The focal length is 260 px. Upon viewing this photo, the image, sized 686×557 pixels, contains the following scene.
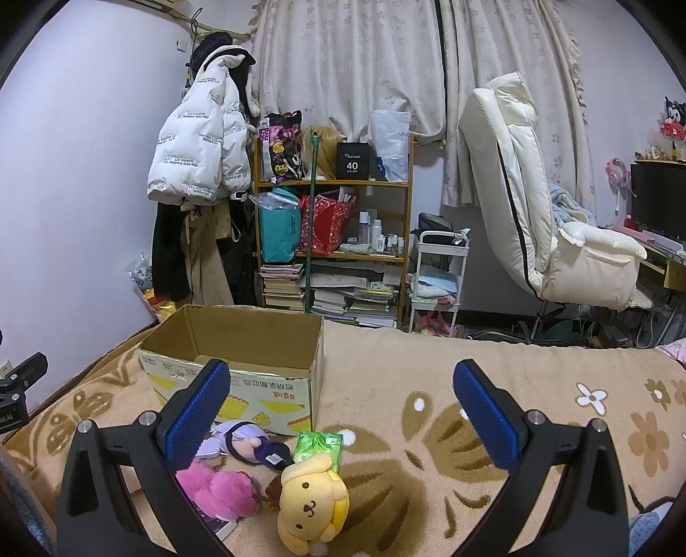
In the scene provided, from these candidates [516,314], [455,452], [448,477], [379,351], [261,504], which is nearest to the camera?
[261,504]

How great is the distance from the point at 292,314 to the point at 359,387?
0.160 m

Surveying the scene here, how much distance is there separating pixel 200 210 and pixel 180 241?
0.166 meters

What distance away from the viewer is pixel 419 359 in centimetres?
48.0

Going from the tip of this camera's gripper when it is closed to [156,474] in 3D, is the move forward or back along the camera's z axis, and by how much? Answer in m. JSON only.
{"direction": "back", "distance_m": 0.090}

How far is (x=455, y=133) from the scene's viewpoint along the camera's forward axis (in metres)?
1.026

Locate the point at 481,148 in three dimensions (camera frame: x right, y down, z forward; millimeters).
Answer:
(501, -490, 763)

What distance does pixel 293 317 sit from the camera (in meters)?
0.396

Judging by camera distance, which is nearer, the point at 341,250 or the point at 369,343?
the point at 369,343

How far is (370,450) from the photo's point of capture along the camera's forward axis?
292 millimetres

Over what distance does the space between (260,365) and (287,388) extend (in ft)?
0.613

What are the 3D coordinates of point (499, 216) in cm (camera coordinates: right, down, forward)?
(54.3, -23.5, 77.8)

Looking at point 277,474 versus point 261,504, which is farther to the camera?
point 277,474

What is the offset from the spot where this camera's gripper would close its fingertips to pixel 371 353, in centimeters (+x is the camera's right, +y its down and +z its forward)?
(5.5, 9.7, 36.8)

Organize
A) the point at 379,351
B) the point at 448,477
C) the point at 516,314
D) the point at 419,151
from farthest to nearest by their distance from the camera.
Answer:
the point at 516,314
the point at 419,151
the point at 379,351
the point at 448,477

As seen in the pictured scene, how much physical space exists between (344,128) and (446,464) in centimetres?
132.8

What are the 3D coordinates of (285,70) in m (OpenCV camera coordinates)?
(-0.304, -1.156, 1.055)

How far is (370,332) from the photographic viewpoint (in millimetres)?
575

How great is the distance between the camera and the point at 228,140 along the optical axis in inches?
35.27

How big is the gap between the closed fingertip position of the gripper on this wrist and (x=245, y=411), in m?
0.235

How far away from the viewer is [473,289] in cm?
138.0

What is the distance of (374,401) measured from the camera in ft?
1.230

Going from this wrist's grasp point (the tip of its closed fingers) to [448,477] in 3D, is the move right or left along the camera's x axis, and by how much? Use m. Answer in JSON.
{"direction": "right", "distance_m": 0.129}

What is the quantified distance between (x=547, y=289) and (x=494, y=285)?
713 mm

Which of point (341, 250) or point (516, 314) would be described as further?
point (516, 314)

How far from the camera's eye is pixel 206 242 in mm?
1111

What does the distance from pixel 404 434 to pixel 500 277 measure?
4.252ft
